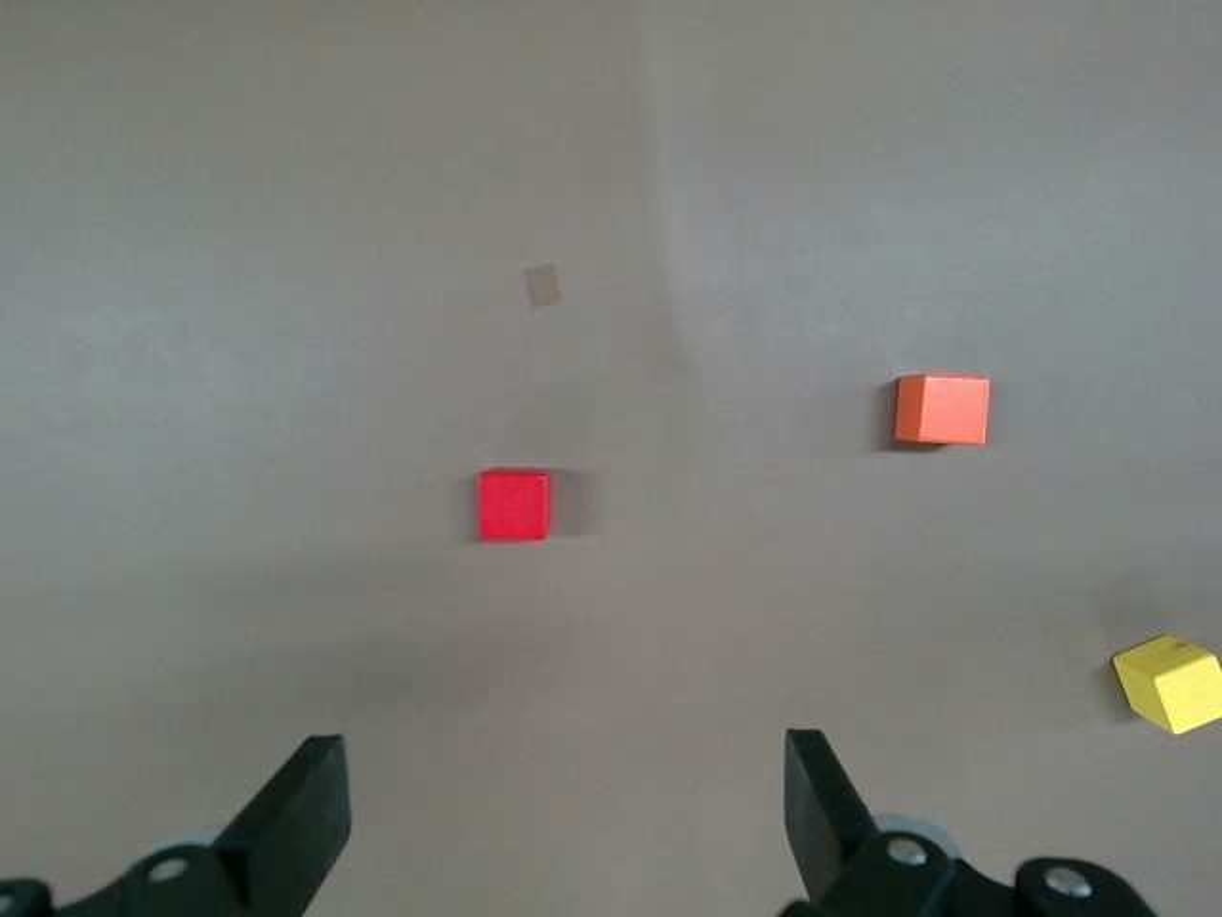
In the camera's image, would moving the yellow cube near (x=1169, y=677) straight to the left head it toward the orange block near (x=944, y=405)?
Options: no | yes
=> yes
After a quarter turn clockwise of the image, which of the orange block near (x=944, y=405) or the yellow cube near (x=1169, y=677) lies closer to the left edge?
Options: the orange block | the yellow cube
=> the yellow cube
From the camera's view, which of left or right makes the statement 'the orange block near (x=944, y=405) lies to the ___ of the red block near (x=516, y=495)' untrue?
Options: right | left
=> left
With the camera turned upside down around its lens axis, which side of the red block near (x=516, y=495) would the yellow cube near (x=1169, y=677) be on, left or right?
Options: left | right
=> left
A graduated filter darkens the photo progressively toward its bottom edge. Which of the orange block near (x=944, y=405) or the yellow cube near (x=1169, y=677) gets darkened more?
Options: the yellow cube | the orange block
=> the yellow cube
